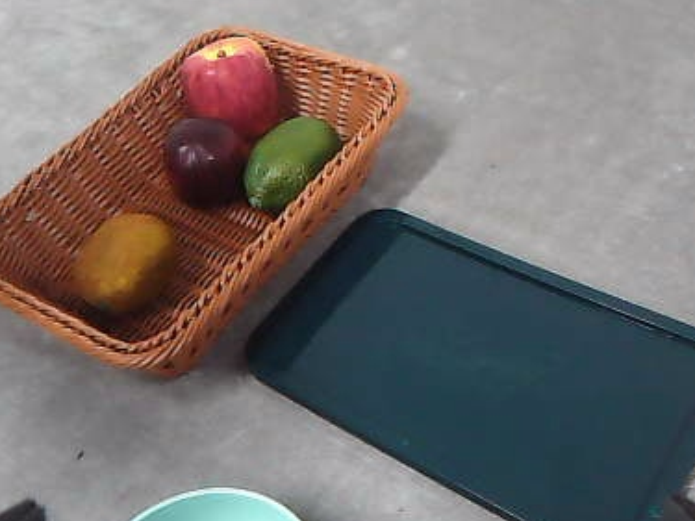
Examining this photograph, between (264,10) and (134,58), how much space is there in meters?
0.129

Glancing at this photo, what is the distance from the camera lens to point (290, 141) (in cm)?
57.2

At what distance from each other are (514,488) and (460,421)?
0.166ft

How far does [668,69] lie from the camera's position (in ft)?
2.199

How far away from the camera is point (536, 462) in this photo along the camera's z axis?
45.2cm

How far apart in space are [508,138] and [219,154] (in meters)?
0.219

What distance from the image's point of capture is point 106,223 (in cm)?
55.6

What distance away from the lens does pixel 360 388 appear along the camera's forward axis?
499 mm

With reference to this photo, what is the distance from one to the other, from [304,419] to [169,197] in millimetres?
221

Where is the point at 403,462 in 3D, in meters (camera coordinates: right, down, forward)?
(0.032, 0.115, 0.467)

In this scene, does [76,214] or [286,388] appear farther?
[76,214]

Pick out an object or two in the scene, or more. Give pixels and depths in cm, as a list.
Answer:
- dark purple fruit (204,156): 57.3 cm
- plate (497,375): 49.3 cm
- wicker basket (43,217): 58.4 cm
- golden fruit (125,262): 53.1 cm
- red apple (230,82): 60.7 cm
- green fruit (290,160): 56.4 cm

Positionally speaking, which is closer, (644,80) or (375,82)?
(375,82)

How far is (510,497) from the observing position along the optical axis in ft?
1.444

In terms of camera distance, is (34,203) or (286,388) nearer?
(286,388)

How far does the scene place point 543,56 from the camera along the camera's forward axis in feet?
2.304

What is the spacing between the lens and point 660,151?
609 millimetres

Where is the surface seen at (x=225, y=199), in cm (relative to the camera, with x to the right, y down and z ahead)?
(-8.7, -4.3, 59.9)
